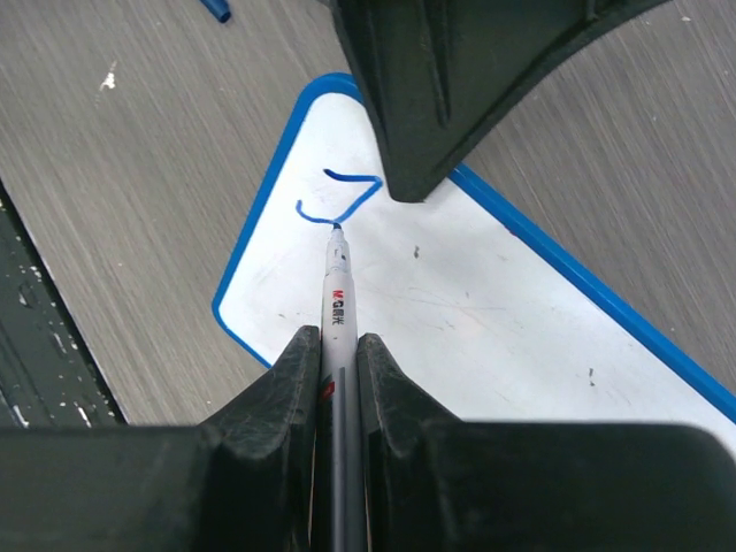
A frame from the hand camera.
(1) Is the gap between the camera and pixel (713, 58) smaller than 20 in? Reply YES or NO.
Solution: YES
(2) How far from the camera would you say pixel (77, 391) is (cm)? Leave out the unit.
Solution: 34.1
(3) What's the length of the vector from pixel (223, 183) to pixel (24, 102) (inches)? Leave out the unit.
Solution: 6.0
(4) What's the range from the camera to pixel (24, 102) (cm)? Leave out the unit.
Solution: 34.1
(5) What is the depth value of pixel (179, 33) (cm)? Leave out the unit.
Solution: 34.7
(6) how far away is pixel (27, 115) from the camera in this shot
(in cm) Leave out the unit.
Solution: 34.1
